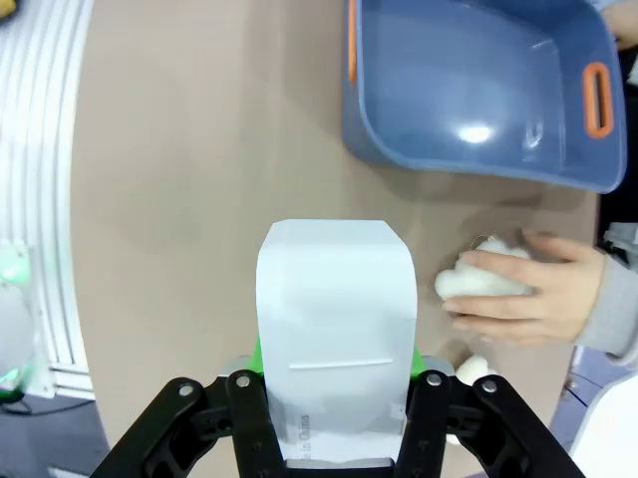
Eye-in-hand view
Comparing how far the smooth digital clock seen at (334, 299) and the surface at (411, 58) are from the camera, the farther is the surface at (411, 58).
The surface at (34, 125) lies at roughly 36.7 centimetres from the camera.
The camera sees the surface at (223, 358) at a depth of 31.6 centimetres.
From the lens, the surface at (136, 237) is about 28.8 centimetres away.
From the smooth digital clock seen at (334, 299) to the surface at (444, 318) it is 28.4 centimetres.
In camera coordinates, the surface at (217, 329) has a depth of 31.2 centimetres.
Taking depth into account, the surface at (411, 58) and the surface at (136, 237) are 30.0 centimetres apart.
